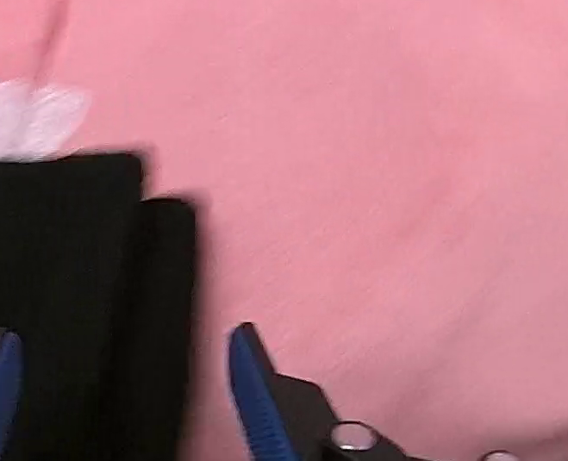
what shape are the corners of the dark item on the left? its corners are slightly rounded.
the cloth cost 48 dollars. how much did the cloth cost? 48 dollars
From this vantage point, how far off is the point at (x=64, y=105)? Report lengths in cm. 30.9
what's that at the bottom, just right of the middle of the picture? it looks like a gripper finger with a blue pad on it.
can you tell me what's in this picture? a folded-looking black item lies on a pink cloth with a white patch near it, and parts of a blue and black gripper show at the bottom.
